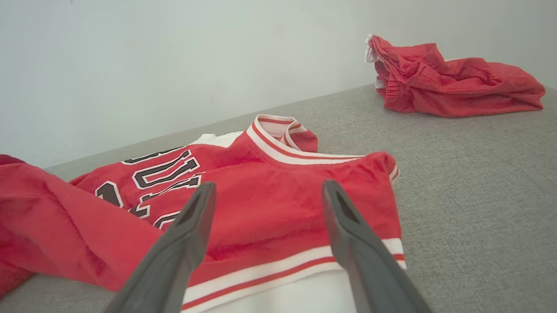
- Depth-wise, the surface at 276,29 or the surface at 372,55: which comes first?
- the surface at 372,55
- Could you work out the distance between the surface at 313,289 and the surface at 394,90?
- around 23.2 cm
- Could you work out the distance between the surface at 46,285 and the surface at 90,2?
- around 54.3 cm
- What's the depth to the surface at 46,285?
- around 19.0 cm
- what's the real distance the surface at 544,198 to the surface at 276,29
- around 50.8 cm
